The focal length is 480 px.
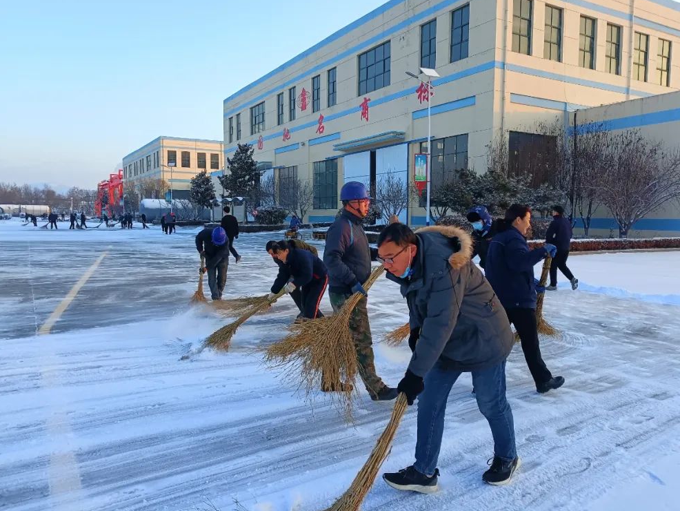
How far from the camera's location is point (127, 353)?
5665mm

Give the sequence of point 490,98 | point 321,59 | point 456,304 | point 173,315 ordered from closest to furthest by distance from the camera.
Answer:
point 456,304
point 173,315
point 490,98
point 321,59

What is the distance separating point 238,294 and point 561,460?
24.4ft

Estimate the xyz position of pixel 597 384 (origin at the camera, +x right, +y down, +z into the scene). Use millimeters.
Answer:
(2552, 1281, 4787)

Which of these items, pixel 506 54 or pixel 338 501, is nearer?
pixel 338 501

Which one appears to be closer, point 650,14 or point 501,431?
point 501,431

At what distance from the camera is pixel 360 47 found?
113 feet

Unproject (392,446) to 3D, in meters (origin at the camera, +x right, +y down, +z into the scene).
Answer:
(0.38, 1.39, 3.50)

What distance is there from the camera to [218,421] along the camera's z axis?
12.8ft

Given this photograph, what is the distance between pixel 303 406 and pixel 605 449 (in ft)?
7.70

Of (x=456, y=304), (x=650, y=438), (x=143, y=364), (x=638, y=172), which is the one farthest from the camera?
(x=638, y=172)

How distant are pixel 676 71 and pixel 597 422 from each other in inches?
1399

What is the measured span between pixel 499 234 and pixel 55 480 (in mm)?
3753

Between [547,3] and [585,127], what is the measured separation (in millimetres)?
7045

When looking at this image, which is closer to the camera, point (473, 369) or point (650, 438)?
point (473, 369)

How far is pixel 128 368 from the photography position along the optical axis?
5145mm

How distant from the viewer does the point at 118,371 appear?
199 inches

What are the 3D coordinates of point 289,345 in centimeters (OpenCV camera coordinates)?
(-45, 79, 422)

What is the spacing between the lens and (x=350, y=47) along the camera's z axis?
35341 mm

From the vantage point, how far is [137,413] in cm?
402

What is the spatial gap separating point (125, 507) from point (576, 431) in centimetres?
324

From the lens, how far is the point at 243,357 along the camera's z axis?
18.2 ft

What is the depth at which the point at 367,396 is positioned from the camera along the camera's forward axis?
4438 millimetres
